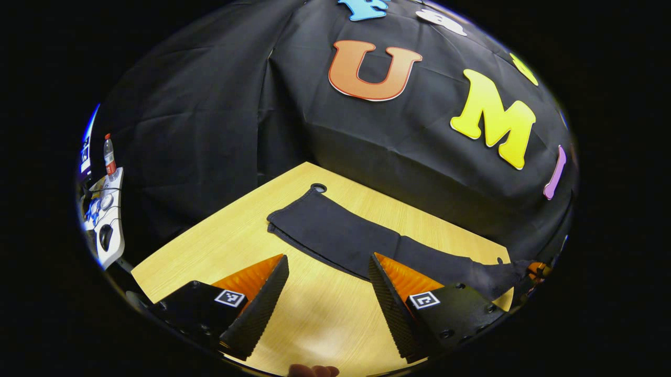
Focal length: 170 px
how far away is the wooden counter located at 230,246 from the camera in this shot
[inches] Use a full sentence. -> From the viewpoint of this photo, the wooden counter located at 230,246 is 11.1 in away.
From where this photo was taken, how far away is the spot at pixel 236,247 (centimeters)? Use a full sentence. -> From the lens, the spot at pixel 236,247 is about 28.3 cm away.
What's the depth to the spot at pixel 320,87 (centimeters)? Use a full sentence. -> The spot at pixel 320,87 has a depth from the camera of 49.0 cm.
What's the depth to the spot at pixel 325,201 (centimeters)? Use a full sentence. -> The spot at pixel 325,201 lies at roughly 48.1 cm from the camera.
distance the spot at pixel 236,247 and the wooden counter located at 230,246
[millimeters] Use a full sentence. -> From the spot at pixel 236,247 to the wooden counter located at 230,246 it is 13 mm.
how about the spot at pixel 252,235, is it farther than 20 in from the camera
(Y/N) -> N
